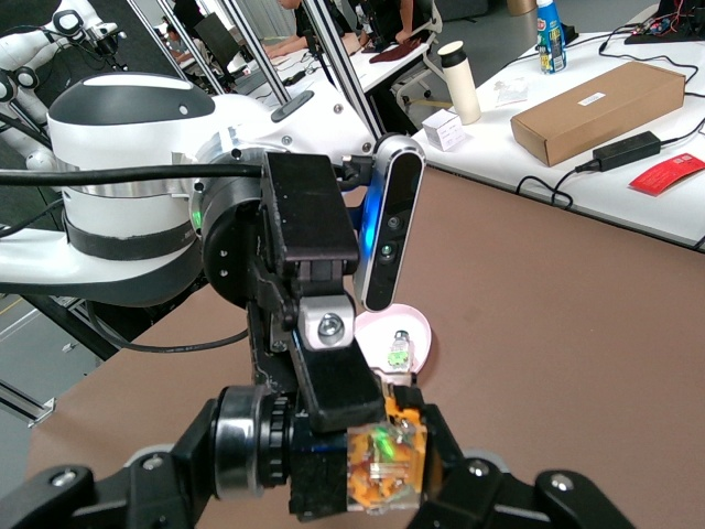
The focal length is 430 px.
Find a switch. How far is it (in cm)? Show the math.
Position in the image: (386, 464)
Opposite edges: (347, 451), (425, 453)
Size in the image = sqrt((425 - 347)^2 + (453 - 451)^2) = 78 px
True size ≈ 2.4 cm
Depth = focal length * true size / size in the image = 430 * 2.4 / 78 = 13.2 cm
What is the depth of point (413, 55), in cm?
223.3
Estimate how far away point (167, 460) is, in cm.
11.3
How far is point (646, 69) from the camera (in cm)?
94.6
